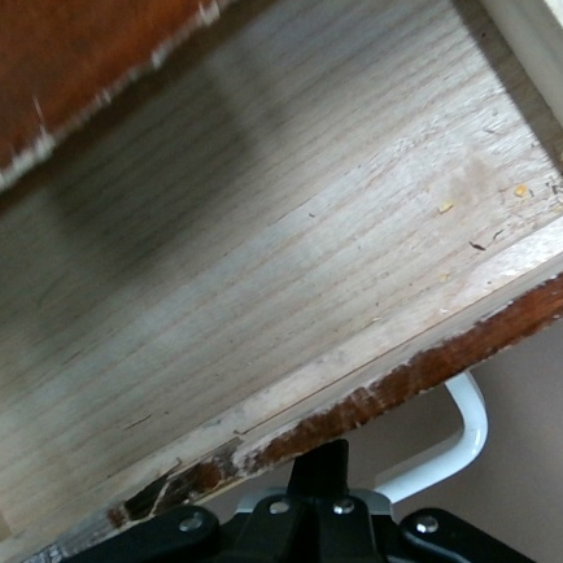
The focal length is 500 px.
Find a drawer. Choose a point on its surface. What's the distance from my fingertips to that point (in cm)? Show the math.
Where the fingertips would meet: pixel (321, 469), depth ≈ 16.4 cm
Drawer: pixel (398, 164), depth ≈ 18.5 cm
Ahead = object depth - fingertip depth = 18.5 - 16.4 = 2.1 cm
Right of the fingertips ≈ 2.7 cm
Down from the fingertips ≈ -10.5 cm
Distance = √(ahead² + right² + down²) = √(2.1² + 2.7² + (-10.5)²) = 11.0 cm
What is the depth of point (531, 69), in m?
0.162
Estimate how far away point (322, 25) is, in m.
0.187
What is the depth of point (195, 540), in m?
0.105
